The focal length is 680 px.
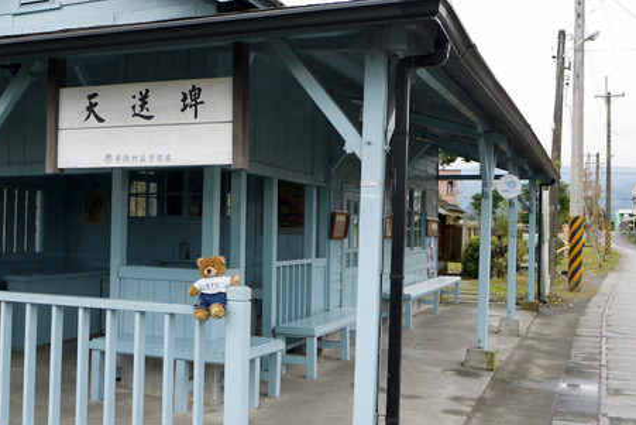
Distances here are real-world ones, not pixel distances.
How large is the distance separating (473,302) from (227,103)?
11.2 meters

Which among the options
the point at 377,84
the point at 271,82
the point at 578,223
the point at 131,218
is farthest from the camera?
the point at 578,223

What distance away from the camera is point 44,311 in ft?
25.9

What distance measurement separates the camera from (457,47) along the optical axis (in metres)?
3.90

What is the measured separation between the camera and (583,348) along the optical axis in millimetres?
9598

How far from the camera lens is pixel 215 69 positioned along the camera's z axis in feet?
19.2

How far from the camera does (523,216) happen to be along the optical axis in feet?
103

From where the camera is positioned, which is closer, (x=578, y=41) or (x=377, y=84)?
(x=377, y=84)

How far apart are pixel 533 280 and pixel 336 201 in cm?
677

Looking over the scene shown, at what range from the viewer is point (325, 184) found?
8.07 metres

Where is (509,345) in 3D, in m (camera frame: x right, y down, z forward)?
(2.62, 1.81, 9.46)

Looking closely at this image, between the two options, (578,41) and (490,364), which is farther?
(578,41)

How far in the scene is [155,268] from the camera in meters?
6.01

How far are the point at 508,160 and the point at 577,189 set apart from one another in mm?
7467

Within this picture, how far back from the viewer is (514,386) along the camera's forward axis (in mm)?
7120

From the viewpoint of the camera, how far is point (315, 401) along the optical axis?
19.7ft

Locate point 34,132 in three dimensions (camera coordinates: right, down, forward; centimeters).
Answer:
(-280, -80, 658)

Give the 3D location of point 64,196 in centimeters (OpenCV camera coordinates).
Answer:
(-325, -20, 854)

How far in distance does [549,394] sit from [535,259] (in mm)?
8237

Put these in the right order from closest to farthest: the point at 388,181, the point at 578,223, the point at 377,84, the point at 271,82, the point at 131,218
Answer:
the point at 377,84 < the point at 271,82 < the point at 131,218 < the point at 388,181 < the point at 578,223

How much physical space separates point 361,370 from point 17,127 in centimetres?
471

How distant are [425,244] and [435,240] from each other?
126cm

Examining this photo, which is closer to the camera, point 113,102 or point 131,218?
point 113,102
